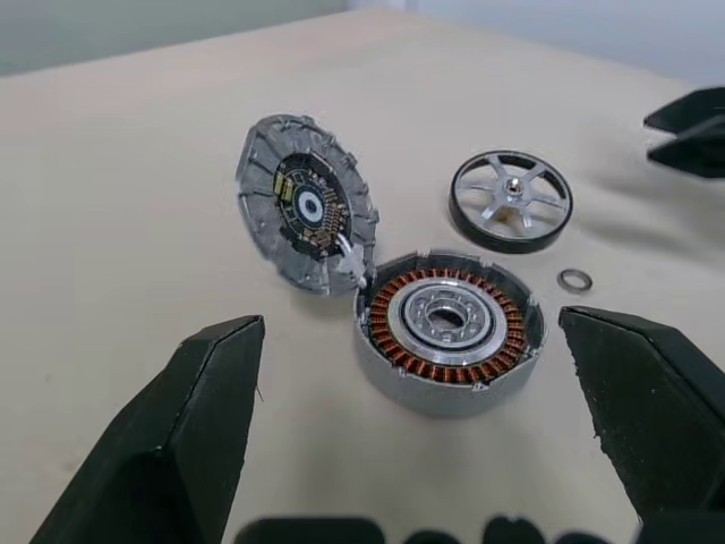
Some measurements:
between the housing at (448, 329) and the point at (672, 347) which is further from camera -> the housing at (448, 329)
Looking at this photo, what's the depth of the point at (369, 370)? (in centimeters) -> 19.4cm
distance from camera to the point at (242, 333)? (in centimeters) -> 9.0cm
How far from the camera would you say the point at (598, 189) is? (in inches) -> 12.5in
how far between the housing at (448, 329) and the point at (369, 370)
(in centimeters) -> 3.9cm
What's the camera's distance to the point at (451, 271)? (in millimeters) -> 222mm
